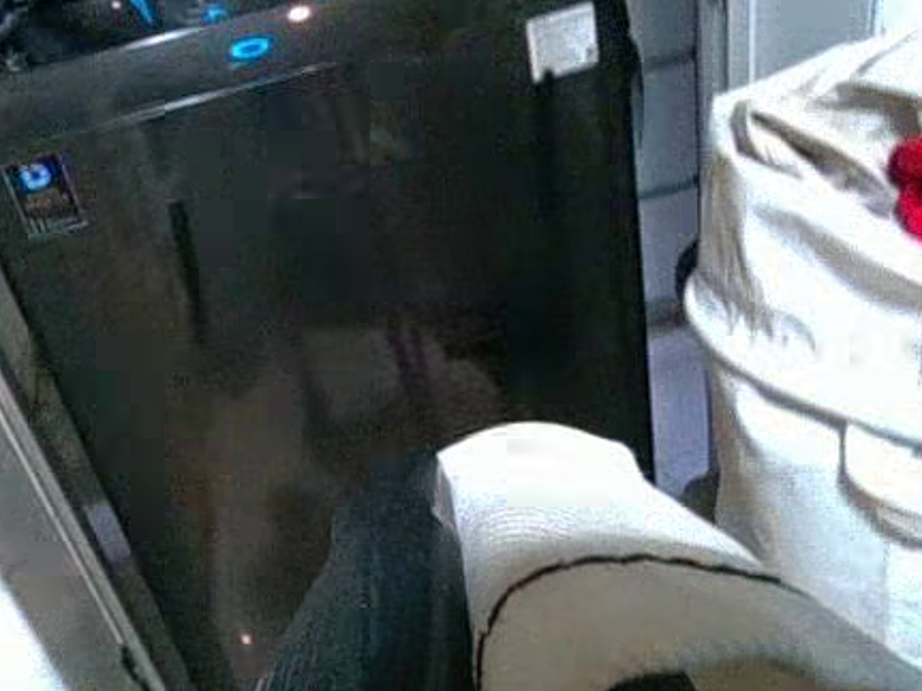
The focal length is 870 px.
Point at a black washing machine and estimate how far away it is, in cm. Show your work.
Location: (292, 157)
Edge pixels: (50, 369), (630, 100)
Size in the image = √((630 − 50)² + (369 − 100)²) = 639 px
Actual size ≈ 51.7 cm
Distance from the camera = focal length × actual size ÷ size in the image = 870 × 51.7 ÷ 639 = 70.4 cm
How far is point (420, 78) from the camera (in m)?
0.65
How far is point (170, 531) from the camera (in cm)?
79.9
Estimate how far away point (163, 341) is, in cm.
70.3
